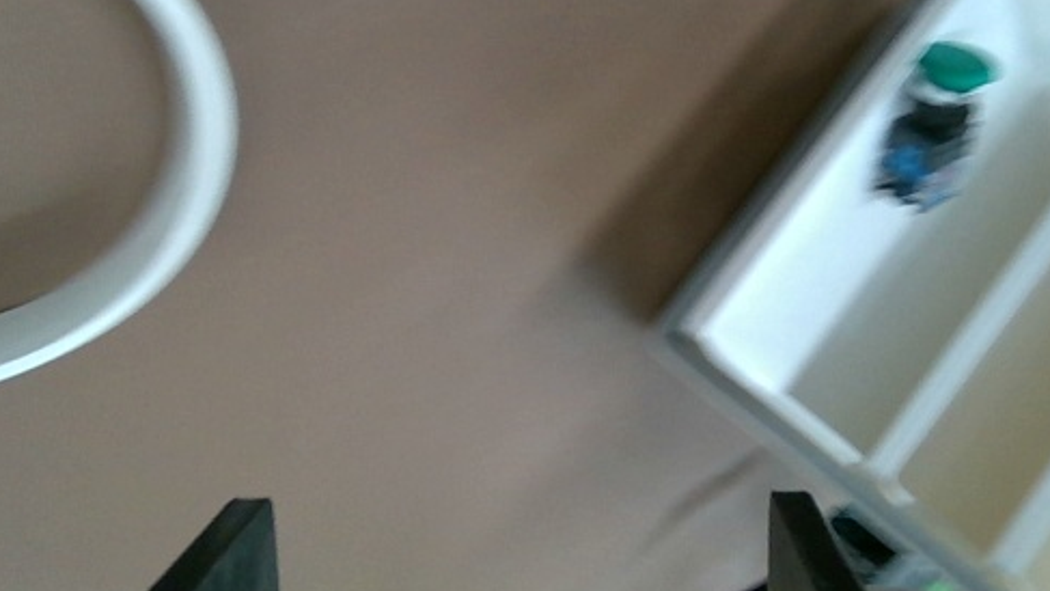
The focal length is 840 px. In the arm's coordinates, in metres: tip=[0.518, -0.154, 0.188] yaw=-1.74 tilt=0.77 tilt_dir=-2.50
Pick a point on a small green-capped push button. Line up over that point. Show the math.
Small green-capped push button: pixel (954, 67)
Spot straight below the gripper: (237, 129)
Error right in the picture ≈ 0.381 m
Error up in the picture ≈ -0.067 m, ignoring height (the point only appears above the landing spot because of the viewpoint)
Picture right, in the arm's axes = (cos(yaw), sin(yaw)) = (cos(-1.74), sin(-1.74)) = (-0.168, -0.986)
Picture up, in the arm's axes = (-sin(yaw), cos(yaw)) = (0.986, -0.168)
Move = error right * picture right + error up * picture up = 0.381 * (-0.168, -0.986) + (-0.067) * (0.986, -0.168) = (-0.130, -0.364) m
Goal = tip + move = (0.518, -0.154) + (-0.130, -0.364) = (0.388, -0.518) m
Distance to move = sqrt((-0.130)^2 + (-0.364)^2) = 0.387 m
Lined up to begin with (within 0.02 m)? 0.387 >= 0.02, so no
